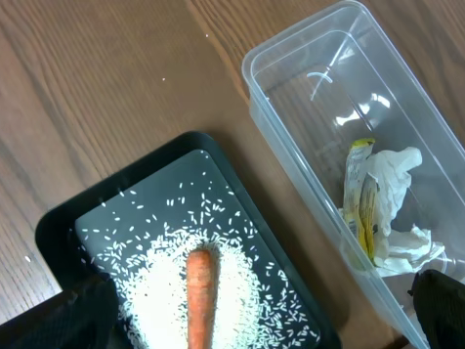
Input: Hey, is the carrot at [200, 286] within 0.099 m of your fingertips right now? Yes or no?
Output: no
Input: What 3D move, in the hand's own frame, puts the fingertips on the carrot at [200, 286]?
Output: 0.061 m left; 0.162 m down; 0.161 m forward
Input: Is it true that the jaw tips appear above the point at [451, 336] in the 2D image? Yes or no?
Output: yes
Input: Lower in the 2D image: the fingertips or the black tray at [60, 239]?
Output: the fingertips
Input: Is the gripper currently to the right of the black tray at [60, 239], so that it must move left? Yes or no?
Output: yes
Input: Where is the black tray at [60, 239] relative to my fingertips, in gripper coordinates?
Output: 0.202 m left; 0.122 m down; 0.183 m forward
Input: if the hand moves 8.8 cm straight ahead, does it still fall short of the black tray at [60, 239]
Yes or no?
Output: yes
